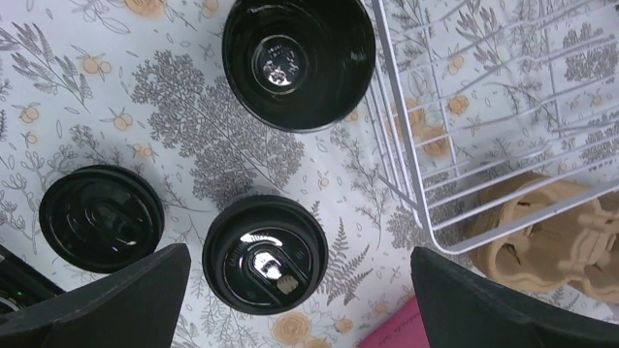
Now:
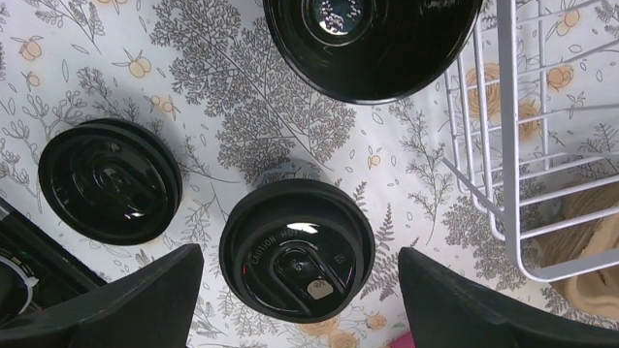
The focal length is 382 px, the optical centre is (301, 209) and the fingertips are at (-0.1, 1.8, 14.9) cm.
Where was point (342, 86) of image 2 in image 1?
[290, 122]
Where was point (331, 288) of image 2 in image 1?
[296, 282]
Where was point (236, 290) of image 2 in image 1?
[218, 292]
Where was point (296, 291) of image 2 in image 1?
[268, 286]
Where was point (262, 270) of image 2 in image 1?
[238, 271]
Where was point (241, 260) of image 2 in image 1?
[221, 263]
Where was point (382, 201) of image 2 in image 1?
[334, 216]
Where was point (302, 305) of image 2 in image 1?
[273, 298]
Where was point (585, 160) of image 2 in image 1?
[485, 165]
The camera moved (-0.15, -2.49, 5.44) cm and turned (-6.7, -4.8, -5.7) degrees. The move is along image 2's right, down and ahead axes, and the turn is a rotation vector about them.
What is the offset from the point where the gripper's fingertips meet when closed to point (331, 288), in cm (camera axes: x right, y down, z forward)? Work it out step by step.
Same point in image 1: (296, 282)
Lens distortion: small
With the camera's turn undone = (296, 282) rotated by (6.7, 4.8, 5.7) degrees = (323, 237)
Disparity in y = 237 - 288 = -51 px
Pixels from centre = 237 - 209 = 28 px
Depth = (focal length * move down - pixels from centre * move ahead) / disparity = (382 * (-2.49) - 28 * 5.44) / (-51) = (-951.18 - 152.32) / (-51) = -1103.5 / (-51) = 21.6 cm
Right of the camera = (x - centre x) * depth / focal length = (331 - 301) * 21.6 / 382 = 1.7 cm
Down from the camera = (y - centre y) * depth / focal length = (288 - 209) * 21.6 / 382 = 4.5 cm
Offset = (right, down, depth) - fingertips = (1.7, 4.5, 21.6) - (-0.1, 1.8, 14.9) = (1.8, 2.7, 6.7) cm
Between the fingers? no
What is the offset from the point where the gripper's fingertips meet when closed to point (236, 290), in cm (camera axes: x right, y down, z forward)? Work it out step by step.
Same point in image 1: (218, 292)
Lens distortion: small
With the camera's turn undone = (218, 292) rotated by (6.7, 4.8, 5.7) degrees = (247, 239)
Disparity in y = 239 - 290 = -51 px
Pixels from centre = 239 - 209 = 30 px
Depth = (focal length * move down - pixels from centre * move ahead) / disparity = (382 * (-2.49) - 30 * 5.44) / (-51) = (-951.18 - 163.2) / (-51) = -1114.38 / (-51) = 21.9 cm
Right of the camera = (x - centre x) * depth / focal length = (236 - 301) * 21.9 / 382 = -3.7 cm
Down from the camera = (y - centre y) * depth / focal length = (290 - 209) * 21.9 / 382 = 4.6 cm
Offset = (right, down, depth) - fingertips = (-3.7, 4.6, 21.9) - (-0.1, 1.8, 14.9) = (-3.6, 2.8, 7.0) cm
Between the fingers? no
